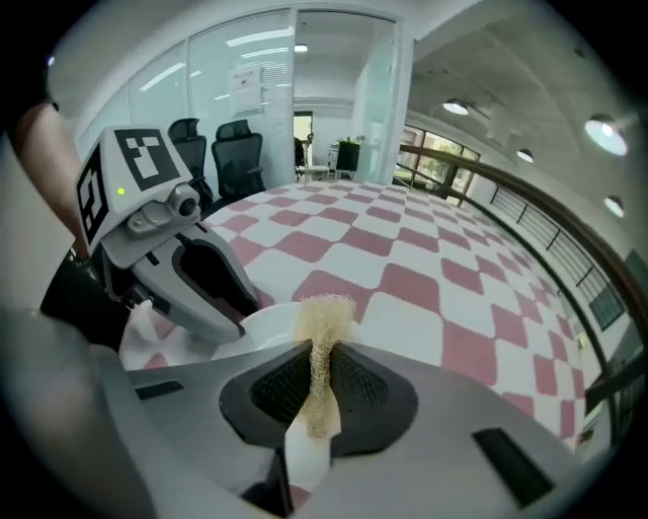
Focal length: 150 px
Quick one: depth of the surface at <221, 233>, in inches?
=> 10.9 in.
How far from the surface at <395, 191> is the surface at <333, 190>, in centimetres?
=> 24.6 cm.
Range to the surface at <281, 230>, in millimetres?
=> 282 mm.
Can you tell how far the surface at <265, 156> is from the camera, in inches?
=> 48.1 in.
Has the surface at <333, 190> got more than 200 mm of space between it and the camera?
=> Yes.
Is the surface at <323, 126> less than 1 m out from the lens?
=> No.
